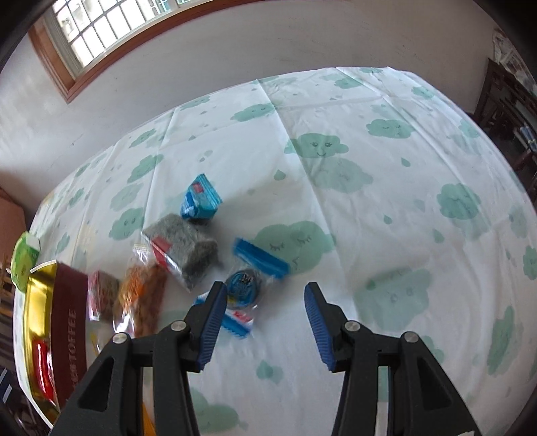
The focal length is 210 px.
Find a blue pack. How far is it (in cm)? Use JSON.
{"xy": [200, 198], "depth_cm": 15.6}
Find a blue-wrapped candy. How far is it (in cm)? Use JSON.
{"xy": [243, 285], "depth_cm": 13.1}
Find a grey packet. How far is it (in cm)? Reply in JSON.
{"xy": [185, 252], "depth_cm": 13.3}
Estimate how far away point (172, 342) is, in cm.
6.5
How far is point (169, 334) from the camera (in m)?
0.069
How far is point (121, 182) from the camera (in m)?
0.259
